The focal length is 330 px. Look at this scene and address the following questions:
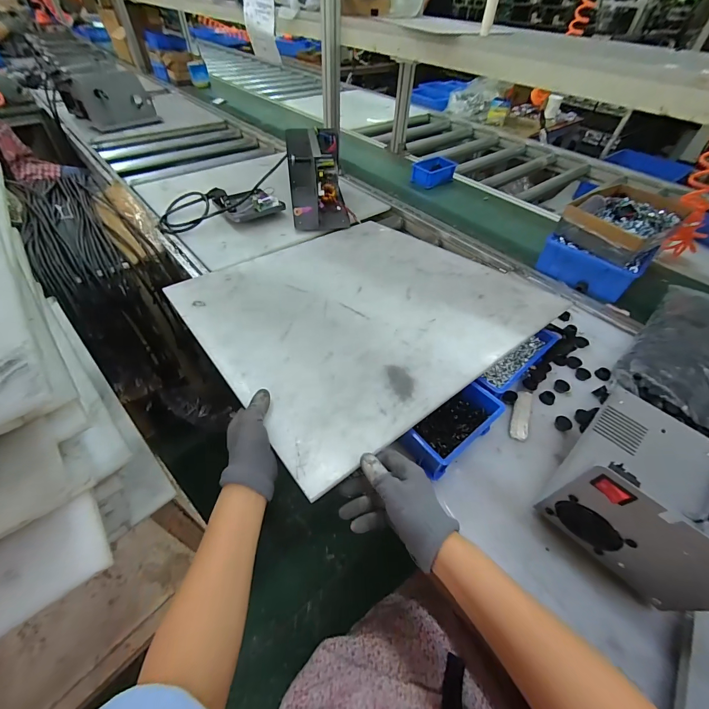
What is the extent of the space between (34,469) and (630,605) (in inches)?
24.96

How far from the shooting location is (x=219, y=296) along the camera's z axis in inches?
26.99

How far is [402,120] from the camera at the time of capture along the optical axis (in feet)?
4.077

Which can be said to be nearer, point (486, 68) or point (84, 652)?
point (486, 68)

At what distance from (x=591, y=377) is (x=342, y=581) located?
0.903 m

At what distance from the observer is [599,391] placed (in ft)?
1.910

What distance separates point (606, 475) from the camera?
323 millimetres

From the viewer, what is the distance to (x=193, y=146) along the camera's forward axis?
149.0 centimetres

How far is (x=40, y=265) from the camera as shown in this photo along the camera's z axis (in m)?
0.753

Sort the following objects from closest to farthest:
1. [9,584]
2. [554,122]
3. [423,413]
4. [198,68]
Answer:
[9,584], [423,413], [554,122], [198,68]

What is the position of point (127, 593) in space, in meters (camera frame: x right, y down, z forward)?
(-0.603, 0.635, 0.882)

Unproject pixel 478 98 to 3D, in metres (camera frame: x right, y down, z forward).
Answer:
(0.657, -1.361, 1.762)

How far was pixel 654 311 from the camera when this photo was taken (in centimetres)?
71.4

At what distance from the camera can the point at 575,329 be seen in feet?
2.263

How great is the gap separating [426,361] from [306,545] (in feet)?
2.897

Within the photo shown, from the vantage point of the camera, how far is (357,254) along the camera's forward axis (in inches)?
31.67

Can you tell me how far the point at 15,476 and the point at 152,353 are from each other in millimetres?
792

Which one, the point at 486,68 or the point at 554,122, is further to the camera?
the point at 554,122

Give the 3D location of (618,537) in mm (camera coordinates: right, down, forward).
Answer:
(287, 200, 361)

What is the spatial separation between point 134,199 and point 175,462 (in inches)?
40.04

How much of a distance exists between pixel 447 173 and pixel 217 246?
0.797m

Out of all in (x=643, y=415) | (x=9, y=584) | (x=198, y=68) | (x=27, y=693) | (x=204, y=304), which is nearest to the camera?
(x=9, y=584)
